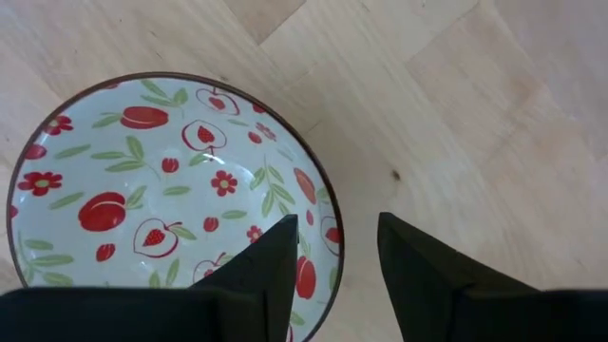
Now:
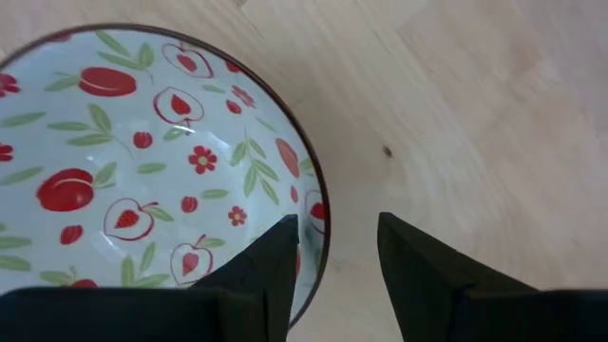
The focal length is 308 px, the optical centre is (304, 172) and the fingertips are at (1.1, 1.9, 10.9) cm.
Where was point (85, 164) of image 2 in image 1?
[120, 188]
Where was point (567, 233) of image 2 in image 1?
[568, 252]
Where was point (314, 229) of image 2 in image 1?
[329, 251]
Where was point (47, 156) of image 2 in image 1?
[89, 182]
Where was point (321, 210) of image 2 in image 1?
[336, 234]
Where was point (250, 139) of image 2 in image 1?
[269, 165]
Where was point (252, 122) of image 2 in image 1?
[271, 151]
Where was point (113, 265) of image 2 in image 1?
[142, 280]
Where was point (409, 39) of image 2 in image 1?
[416, 71]
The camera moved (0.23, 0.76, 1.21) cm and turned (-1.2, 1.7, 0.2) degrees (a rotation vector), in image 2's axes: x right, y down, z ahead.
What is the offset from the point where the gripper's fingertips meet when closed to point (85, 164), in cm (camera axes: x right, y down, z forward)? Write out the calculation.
In image 1: (120, 188)
Lens distortion: small
Without the rotation = (120, 188) rotated by (1.2, -1.7, -0.2) degrees = (108, 182)
Parallax in x = 108 - 85 = 23 px
Pixels from centre = 108 - 304 = -196 px
Depth = (focal length × move right - pixels from centre × move ahead) / parallax = (308 × 0.23 - (-196) × 1.21) / 23 = (70.84 - (-237.16)) / 23 = 308 / 23 = 13.4 cm
Right of the camera = (x - centre x) × depth / focal length = (85 - 304) × 13.4 / 308 = -9.5 cm
Down from the camera = (y - centre y) × depth / focal length = (164 - 172) × 13.4 / 308 = -0.3 cm
Offset = (right, down, depth) - fingertips = (-9.5, -0.3, 13.4) - (1.1, 1.9, 10.9) = (-10.6, -2.2, 2.5) cm
Between the fingers? no
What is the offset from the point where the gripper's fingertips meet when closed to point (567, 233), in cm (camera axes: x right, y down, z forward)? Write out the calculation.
In image 1: (568, 252)
Lens distortion: small
Without the rotation = (568, 252) rotated by (1.2, -1.7, -0.2) degrees = (552, 242)
Parallax in x = 552 - 567 = -15 px
Pixels from centre = 552 - 304 = 248 px
Depth = (focal length × move right - pixels from centre × move ahead) / parallax = (308 × 0.23 - 248 × 1.21) / (-15) = (70.84 - 300.08) / (-15) = -229.24 / (-15) = 15.3 cm
Right of the camera ≈ 13.2 cm
Down from the camera ≈ 3.1 cm
Offset = (right, down, depth) - fingertips = (13.2, 3.1, 15.3) - (1.1, 1.9, 10.9) = (12.1, 1.2, 4.4) cm
Between the fingers? no
